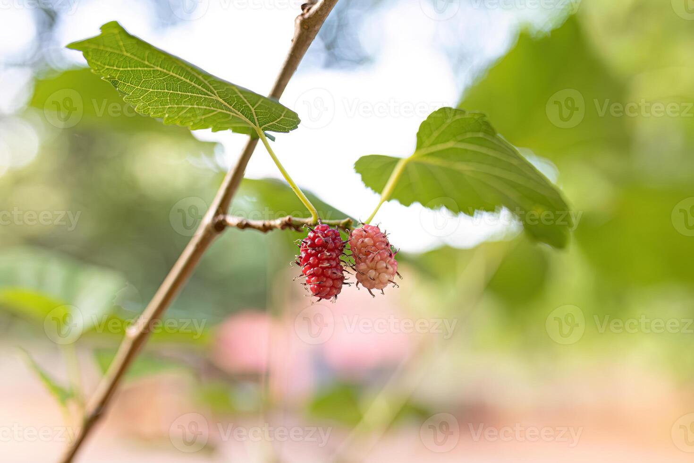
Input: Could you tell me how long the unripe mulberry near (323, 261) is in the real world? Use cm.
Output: 2.1
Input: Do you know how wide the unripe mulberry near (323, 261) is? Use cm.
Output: 1.2
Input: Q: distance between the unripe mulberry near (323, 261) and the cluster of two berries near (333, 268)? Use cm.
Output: 0.3
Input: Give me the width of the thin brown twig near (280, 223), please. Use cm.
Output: 0.3
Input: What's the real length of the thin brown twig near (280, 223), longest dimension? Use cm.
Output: 3.8
